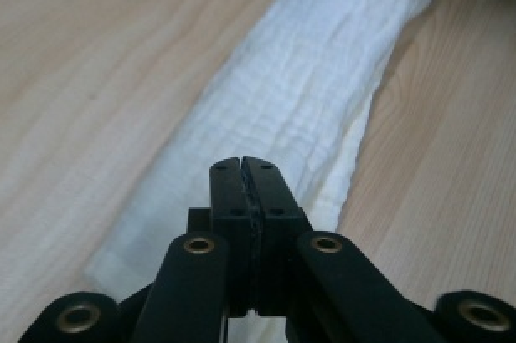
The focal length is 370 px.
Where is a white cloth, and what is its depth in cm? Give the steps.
Position in the image: (280, 112)
Edges: (201, 98), (344, 197)
Size in the image = sqrt((344 - 201)^2 + (197 - 98)^2) = 174 px
Actual size ≈ 8.6 cm
Distance from the camera = focal length * actual size / size in the image = 370 * 8.6 / 174 = 18.3 cm
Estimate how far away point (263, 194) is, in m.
0.09
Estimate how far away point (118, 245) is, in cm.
14.4
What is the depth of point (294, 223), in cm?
7.8
